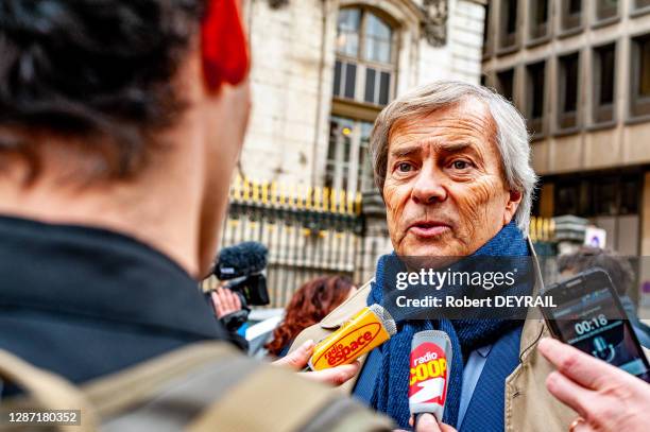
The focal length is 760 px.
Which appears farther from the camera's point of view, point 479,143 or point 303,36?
point 303,36

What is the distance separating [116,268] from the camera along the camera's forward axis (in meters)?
0.83

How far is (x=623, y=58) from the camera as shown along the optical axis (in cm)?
2448

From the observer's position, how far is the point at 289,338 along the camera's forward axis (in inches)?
188

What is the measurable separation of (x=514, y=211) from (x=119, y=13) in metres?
1.95

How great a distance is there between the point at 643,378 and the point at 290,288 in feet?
41.8

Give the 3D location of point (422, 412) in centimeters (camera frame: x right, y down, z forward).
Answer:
(25, 50, 192)

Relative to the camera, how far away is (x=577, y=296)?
5.57ft

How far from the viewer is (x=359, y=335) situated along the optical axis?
1.95 metres

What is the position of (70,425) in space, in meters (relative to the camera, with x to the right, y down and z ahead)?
(-0.25, 0.21, 0.75)

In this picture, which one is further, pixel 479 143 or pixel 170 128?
pixel 479 143

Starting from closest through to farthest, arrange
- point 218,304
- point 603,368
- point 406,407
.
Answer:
point 603,368
point 406,407
point 218,304

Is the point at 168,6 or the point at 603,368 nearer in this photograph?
the point at 168,6

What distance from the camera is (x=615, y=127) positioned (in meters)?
24.9

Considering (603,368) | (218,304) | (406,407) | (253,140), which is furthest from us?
(253,140)

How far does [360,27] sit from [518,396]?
17.5 m

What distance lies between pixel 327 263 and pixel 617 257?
9558 millimetres

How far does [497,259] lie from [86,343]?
179cm

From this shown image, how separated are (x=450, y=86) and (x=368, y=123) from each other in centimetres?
1704

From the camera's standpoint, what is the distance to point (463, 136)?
2430 millimetres

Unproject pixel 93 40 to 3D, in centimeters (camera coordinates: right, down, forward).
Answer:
(-26, -20, 85)

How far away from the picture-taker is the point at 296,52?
55.8 ft

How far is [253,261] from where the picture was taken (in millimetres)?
5305
